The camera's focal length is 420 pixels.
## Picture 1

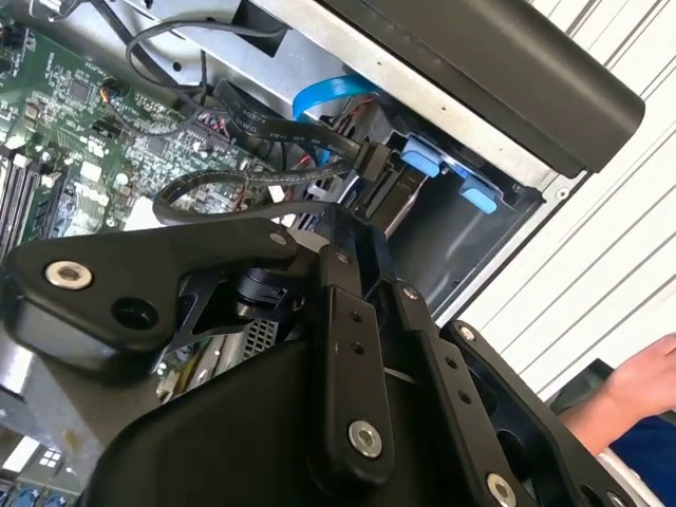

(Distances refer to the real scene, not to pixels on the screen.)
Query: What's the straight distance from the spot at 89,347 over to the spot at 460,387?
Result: ~0.070 m
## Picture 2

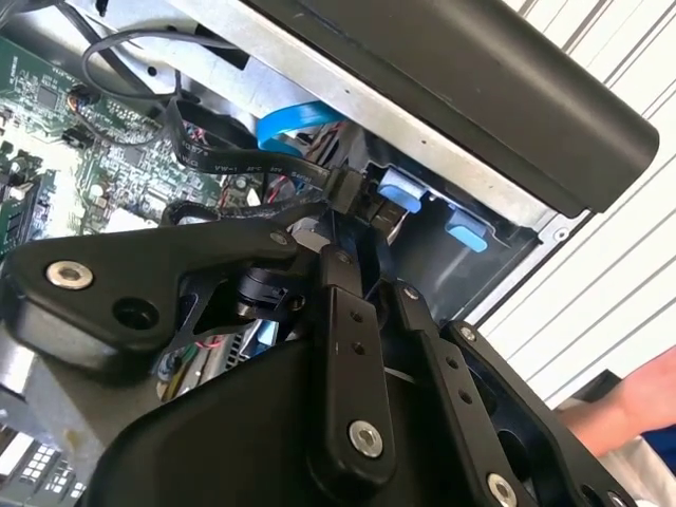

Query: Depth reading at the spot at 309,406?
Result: ~0.074 m
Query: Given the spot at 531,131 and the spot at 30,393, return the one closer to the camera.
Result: The spot at 30,393
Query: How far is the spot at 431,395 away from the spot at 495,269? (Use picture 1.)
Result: ~0.115 m
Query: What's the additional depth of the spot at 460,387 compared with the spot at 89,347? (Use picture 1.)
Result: ~0.024 m
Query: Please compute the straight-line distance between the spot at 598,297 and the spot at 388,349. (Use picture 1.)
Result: ~0.375 m
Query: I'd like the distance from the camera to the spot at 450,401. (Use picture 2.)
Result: ~0.081 m
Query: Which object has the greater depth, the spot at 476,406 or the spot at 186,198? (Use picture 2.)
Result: The spot at 186,198
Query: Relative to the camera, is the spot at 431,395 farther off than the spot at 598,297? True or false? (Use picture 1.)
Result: False
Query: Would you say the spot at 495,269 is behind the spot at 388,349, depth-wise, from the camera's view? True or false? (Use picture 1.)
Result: True
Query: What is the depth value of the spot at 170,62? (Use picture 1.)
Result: ~0.290 m
